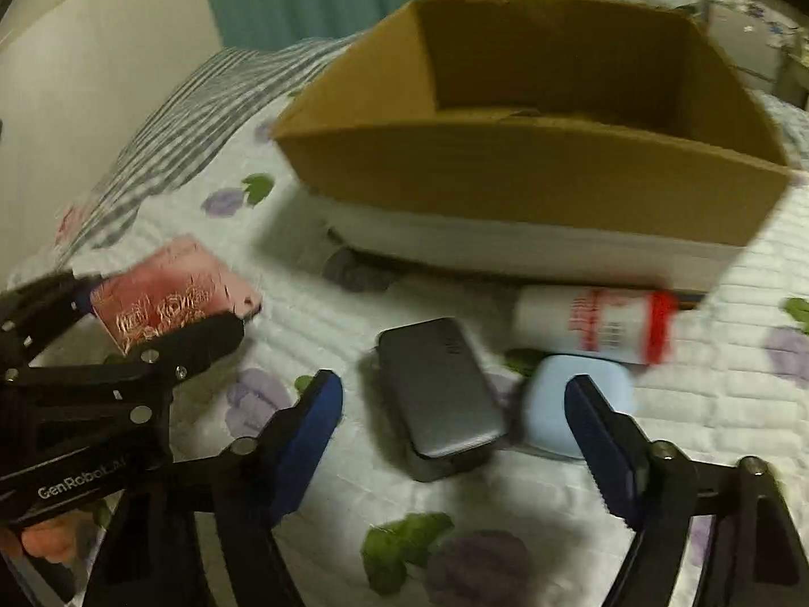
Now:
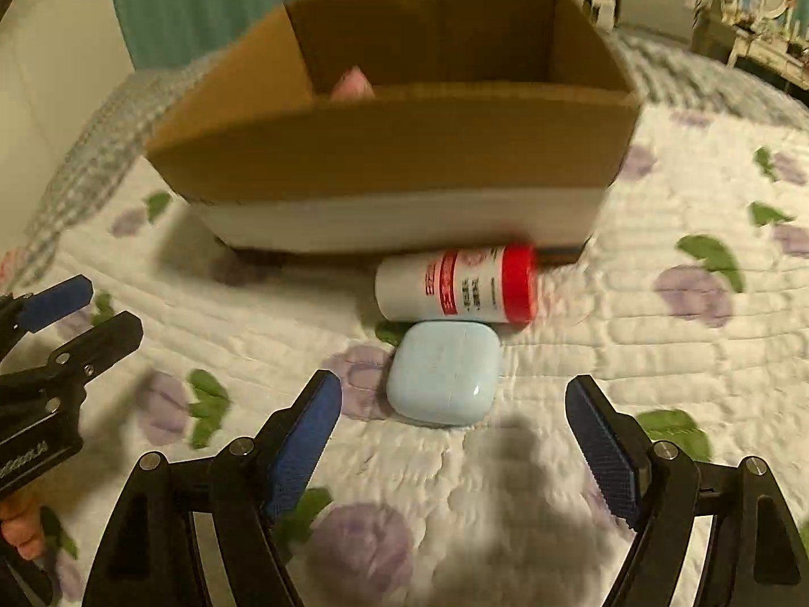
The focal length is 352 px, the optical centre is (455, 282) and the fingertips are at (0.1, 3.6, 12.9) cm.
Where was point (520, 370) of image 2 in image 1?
[645, 413]
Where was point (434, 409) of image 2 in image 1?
[566, 443]
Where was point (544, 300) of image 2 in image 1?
[669, 345]
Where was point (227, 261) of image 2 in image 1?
[341, 261]
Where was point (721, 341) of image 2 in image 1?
[805, 401]
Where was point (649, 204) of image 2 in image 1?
[758, 260]
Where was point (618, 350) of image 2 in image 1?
[726, 402]
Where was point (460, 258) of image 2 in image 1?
[604, 298]
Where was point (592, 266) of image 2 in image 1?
[710, 316]
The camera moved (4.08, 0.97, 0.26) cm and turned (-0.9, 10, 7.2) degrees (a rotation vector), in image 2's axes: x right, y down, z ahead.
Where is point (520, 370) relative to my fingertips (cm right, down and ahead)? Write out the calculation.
Same point in image 1: (645, 413)
Lens distortion: too large to triangulate
Estimated depth ≈ 15.5 cm
Right of the camera ≈ 3.0 cm
Down from the camera ≈ 4.0 cm
Offset = (right, down, depth) - fingertips = (3.0, 4.0, 15.5) - (0.1, 3.6, 12.9) = (2.9, 0.4, 2.6) cm
Between the fingers? no
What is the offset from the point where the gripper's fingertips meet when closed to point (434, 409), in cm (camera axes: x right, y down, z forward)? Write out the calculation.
Same point in image 1: (566, 443)
Lens distortion: too large to triangulate
Estimated depth ≈ 14.0 cm
Right of the camera ≈ -0.9 cm
Down from the camera ≈ 5.3 cm
Offset = (right, down, depth) - fingertips = (-0.9, 5.3, 14.0) - (0.1, 3.6, 12.9) = (-1.0, 1.7, 1.1) cm
Between the fingers? no
